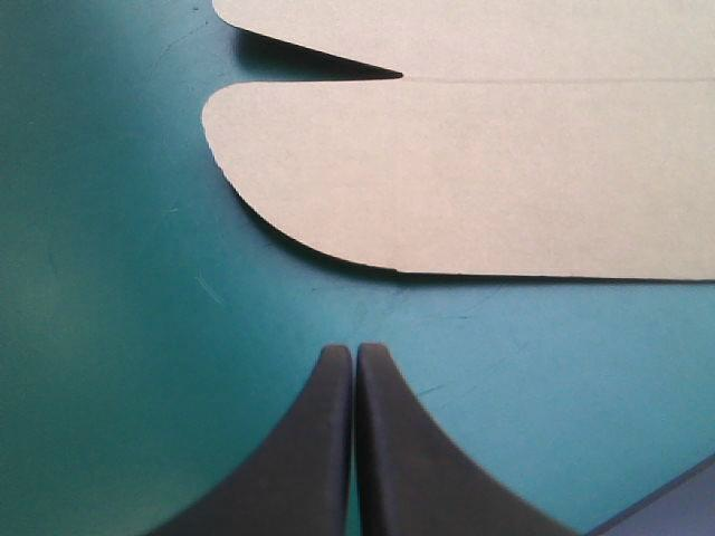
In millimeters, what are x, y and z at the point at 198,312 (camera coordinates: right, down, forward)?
(-65, 31, 235)

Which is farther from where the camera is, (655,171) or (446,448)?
(655,171)

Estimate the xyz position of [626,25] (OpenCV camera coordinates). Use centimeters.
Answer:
(13.3, -10.5, 27.1)

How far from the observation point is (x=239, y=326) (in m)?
0.231

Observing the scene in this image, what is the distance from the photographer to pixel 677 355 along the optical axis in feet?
0.694

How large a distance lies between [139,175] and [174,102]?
4.3 centimetres

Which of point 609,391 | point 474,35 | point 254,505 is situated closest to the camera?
point 254,505

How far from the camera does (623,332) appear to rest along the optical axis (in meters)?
0.217

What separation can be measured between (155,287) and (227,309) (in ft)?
0.113

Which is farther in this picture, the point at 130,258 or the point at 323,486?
the point at 130,258

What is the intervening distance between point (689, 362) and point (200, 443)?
7.42 inches

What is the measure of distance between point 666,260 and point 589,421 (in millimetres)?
74

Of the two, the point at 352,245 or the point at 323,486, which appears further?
the point at 352,245

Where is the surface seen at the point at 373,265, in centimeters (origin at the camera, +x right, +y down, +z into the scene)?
(0.9, 1.1, 23.6)

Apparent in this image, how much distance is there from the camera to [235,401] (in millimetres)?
219

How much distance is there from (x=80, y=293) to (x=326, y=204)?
0.114 metres

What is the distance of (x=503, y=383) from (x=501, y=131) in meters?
0.114

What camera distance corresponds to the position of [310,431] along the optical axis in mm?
82

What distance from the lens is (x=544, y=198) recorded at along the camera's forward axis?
0.788 feet

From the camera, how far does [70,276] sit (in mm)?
247

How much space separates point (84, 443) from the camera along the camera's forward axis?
0.218m

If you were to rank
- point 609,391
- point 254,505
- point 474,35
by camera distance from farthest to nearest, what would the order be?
point 474,35, point 609,391, point 254,505

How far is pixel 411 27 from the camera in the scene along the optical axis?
284 millimetres
